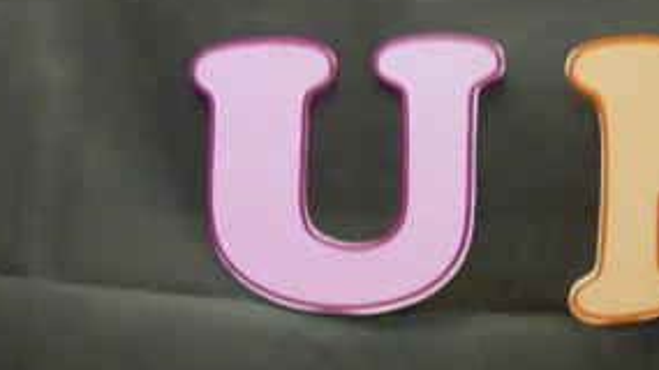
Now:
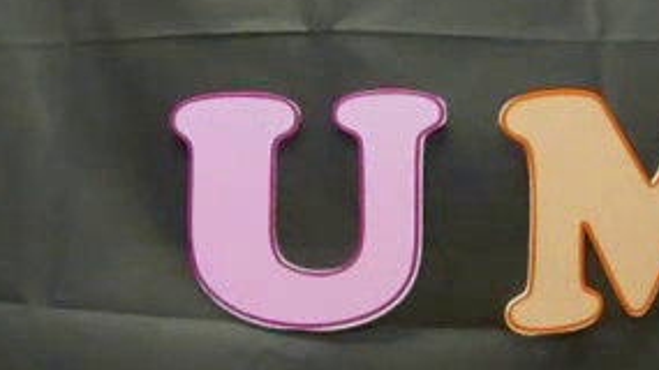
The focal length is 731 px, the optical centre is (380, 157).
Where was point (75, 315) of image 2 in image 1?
[80, 291]
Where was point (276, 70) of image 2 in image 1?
[309, 14]
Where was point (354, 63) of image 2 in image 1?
[399, 6]
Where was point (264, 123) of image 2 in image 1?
[295, 74]
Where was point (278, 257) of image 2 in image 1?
[309, 227]
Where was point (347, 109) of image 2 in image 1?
[390, 58]
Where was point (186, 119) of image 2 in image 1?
[207, 69]
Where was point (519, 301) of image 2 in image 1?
[585, 283]
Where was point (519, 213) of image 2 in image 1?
[587, 180]
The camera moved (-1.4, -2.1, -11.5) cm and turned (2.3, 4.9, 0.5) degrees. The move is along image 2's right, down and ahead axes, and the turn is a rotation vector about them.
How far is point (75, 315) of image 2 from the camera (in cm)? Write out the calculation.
In image 1: (80, 291)
Lens distortion: too large to triangulate
Estimated depth ≈ 80.2 cm
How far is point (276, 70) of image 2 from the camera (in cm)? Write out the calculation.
In image 1: (309, 14)
Lens distortion: too large to triangulate
Estimated depth ≈ 88.3 cm
